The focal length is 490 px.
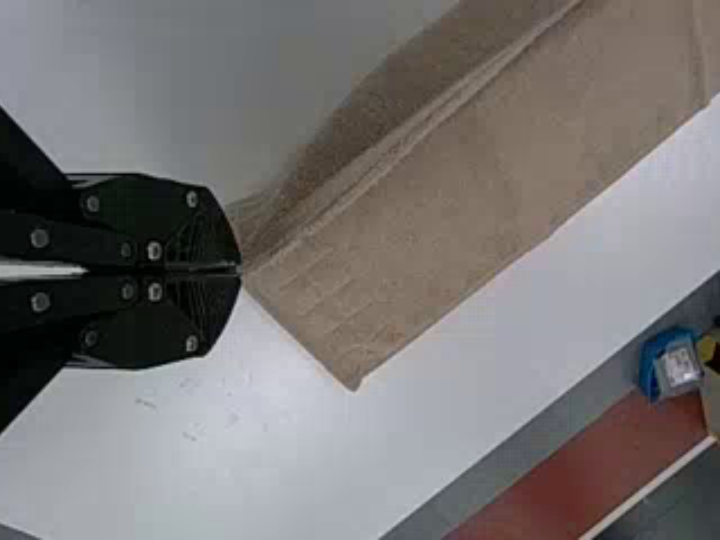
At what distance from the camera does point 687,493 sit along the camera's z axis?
105.96 inches

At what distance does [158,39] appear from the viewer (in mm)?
280

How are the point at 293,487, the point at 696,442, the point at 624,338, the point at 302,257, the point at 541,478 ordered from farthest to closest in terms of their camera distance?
1. the point at 696,442
2. the point at 541,478
3. the point at 624,338
4. the point at 293,487
5. the point at 302,257

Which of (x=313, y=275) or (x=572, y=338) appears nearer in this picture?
(x=313, y=275)

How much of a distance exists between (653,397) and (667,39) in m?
2.007

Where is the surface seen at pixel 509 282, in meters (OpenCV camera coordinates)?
(0.138, 0.011, 0.439)

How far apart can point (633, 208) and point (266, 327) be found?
0.355m

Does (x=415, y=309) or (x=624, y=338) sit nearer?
(x=415, y=309)

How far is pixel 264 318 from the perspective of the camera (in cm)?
37.8

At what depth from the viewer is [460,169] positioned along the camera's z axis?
0.362m

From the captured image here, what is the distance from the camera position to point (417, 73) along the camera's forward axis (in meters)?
0.324

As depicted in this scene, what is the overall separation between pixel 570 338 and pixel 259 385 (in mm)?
318

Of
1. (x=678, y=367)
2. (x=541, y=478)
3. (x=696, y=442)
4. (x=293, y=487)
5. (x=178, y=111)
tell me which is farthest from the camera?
(x=696, y=442)

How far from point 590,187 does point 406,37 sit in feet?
0.693

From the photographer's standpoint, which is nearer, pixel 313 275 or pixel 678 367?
pixel 313 275

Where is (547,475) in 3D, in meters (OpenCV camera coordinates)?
(0.838, 0.919, 2.106)

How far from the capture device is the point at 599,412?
2023 millimetres

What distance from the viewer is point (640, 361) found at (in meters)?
1.950

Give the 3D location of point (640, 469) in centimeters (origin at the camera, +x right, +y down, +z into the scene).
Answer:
(143.6, 102.3, 237.5)

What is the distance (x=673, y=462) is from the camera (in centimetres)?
247.4

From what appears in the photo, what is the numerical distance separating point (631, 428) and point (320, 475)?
2211 millimetres

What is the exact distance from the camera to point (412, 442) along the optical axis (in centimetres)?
49.2

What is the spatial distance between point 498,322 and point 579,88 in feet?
0.709
